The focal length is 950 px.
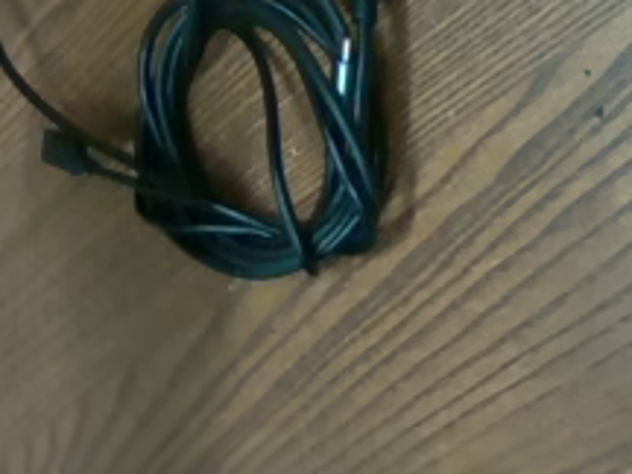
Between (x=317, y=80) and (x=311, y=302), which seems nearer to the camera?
(x=317, y=80)

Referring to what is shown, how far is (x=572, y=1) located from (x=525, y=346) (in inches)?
4.31

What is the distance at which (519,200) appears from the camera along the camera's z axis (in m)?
0.292

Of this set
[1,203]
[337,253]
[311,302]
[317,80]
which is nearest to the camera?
[317,80]

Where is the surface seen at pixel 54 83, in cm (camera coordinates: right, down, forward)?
(-11.7, -7.1, 46.0)

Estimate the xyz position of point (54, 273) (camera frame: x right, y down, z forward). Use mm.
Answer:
(-122, 17, 485)

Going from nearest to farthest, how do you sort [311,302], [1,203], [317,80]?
1. [317,80]
2. [311,302]
3. [1,203]

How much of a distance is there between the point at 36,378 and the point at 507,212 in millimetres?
302

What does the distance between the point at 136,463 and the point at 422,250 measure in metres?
0.207

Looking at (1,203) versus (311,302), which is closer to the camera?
(311,302)

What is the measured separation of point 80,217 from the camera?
461 mm

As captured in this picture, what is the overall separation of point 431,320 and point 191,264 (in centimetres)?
12.7

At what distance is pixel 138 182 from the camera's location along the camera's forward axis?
400mm

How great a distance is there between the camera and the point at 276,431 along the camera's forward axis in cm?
39.0

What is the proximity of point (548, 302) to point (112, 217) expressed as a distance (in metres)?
0.224

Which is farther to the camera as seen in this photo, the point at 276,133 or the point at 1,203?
the point at 1,203

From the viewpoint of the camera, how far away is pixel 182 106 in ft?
1.289

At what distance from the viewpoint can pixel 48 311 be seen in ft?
1.616

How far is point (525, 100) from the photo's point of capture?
0.285 metres

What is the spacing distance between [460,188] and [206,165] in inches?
4.89

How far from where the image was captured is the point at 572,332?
287mm

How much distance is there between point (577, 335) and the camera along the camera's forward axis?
285 mm

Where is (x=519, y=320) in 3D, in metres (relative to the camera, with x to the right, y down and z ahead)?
(0.066, 0.027, 0.299)
